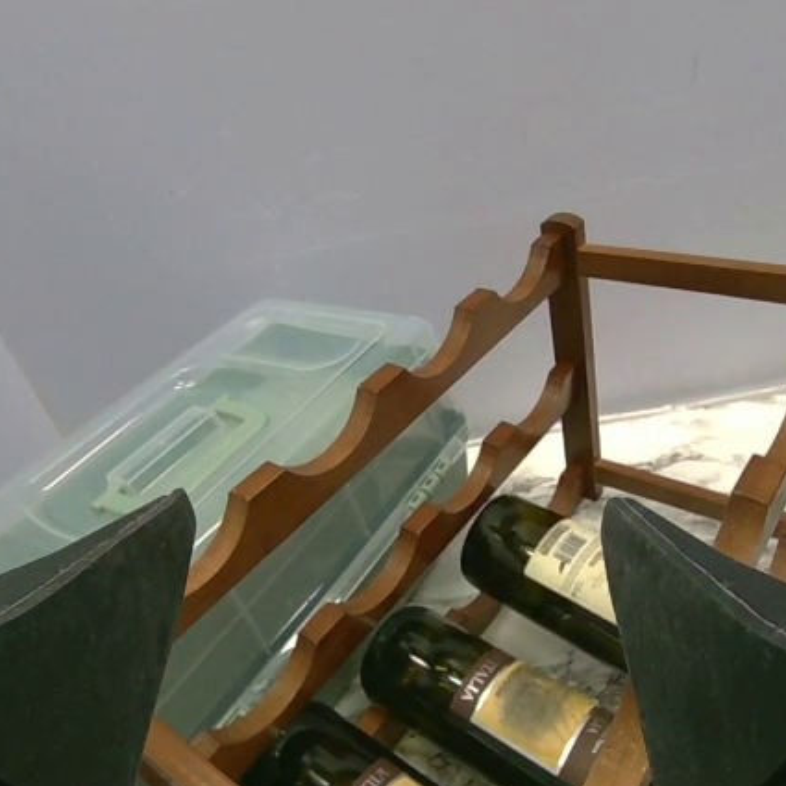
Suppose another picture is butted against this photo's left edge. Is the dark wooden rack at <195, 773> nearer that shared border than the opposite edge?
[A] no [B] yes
B
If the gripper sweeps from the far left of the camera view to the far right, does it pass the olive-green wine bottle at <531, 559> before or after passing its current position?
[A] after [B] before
A
